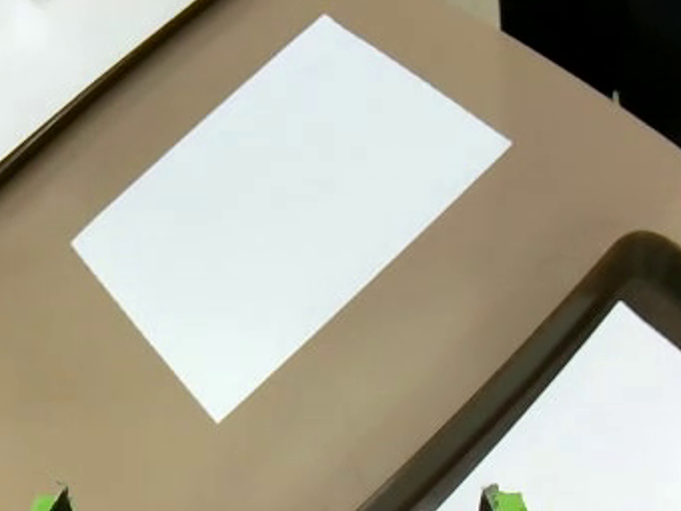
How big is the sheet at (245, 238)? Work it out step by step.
Actual size ≈ 29.4 cm
Edges: (143, 333), (418, 79)
Size in pixels = √((418 - 143)² + (333 - 79)²) = 374 px
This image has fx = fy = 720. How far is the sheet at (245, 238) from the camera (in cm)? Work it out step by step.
Distance from the camera = focal length × actual size / size in pixels = 720 × 29.4 / 374 = 56.6 cm
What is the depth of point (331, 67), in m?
0.581
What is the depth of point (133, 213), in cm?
57.9
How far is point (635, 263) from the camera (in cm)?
43.3
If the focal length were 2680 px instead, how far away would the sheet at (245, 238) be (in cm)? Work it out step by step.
Distance from the camera = focal length × actual size / size in pixels = 2680 × 29.4 / 374 = 210.7 cm
